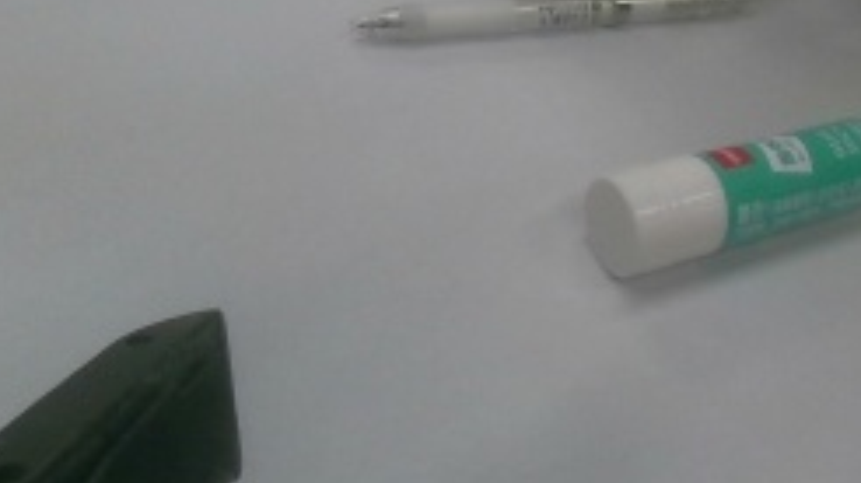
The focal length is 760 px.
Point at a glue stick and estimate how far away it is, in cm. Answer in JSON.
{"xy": [684, 208], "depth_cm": 18.0}
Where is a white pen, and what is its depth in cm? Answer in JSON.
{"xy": [540, 12], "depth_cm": 25.7}
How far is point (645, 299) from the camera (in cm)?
19.1
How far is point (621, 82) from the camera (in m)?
0.250
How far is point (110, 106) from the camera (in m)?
0.216
